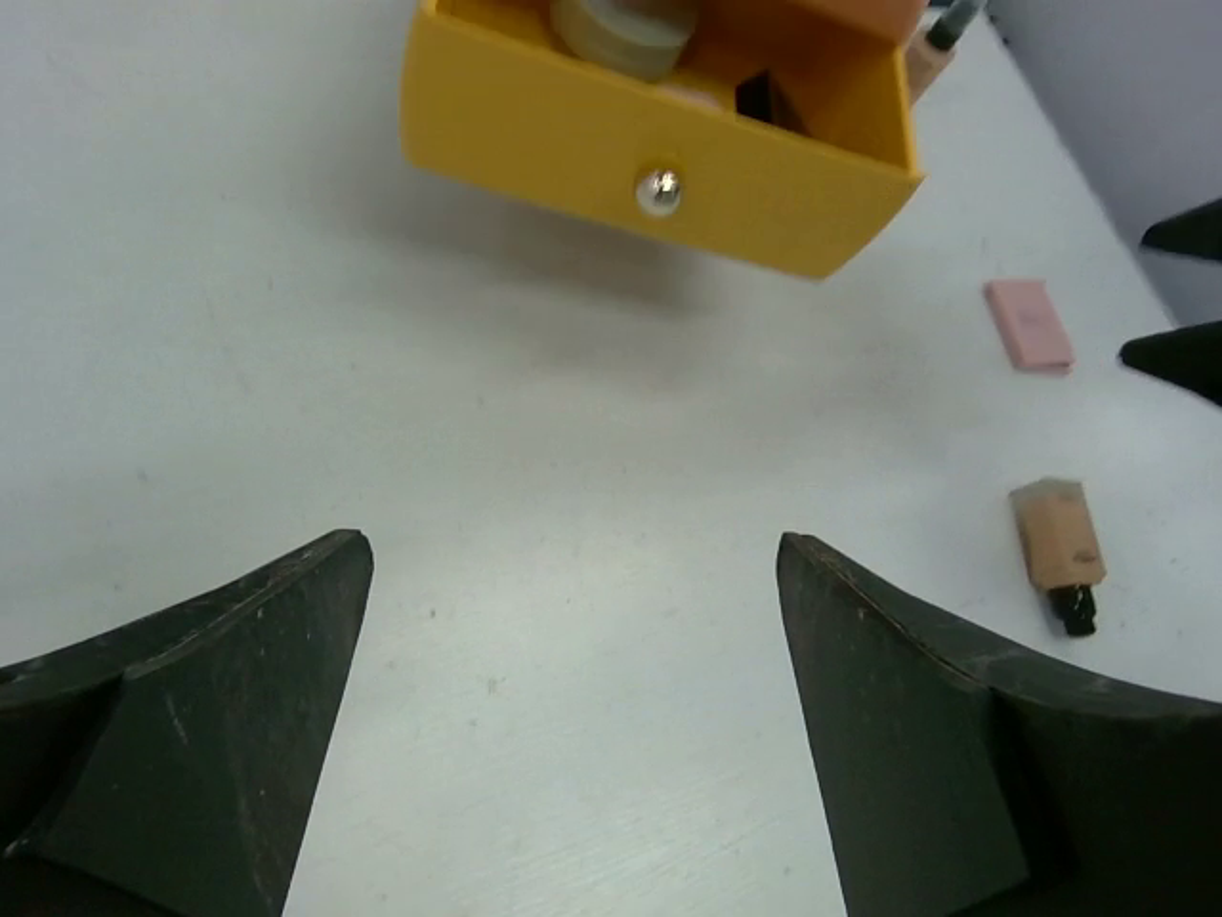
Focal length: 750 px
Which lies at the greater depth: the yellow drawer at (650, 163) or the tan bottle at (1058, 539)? the tan bottle
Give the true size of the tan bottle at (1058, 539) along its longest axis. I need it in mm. 101mm
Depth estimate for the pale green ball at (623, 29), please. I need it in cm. 36.6cm
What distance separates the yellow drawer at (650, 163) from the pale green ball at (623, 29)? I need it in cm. 9.6cm
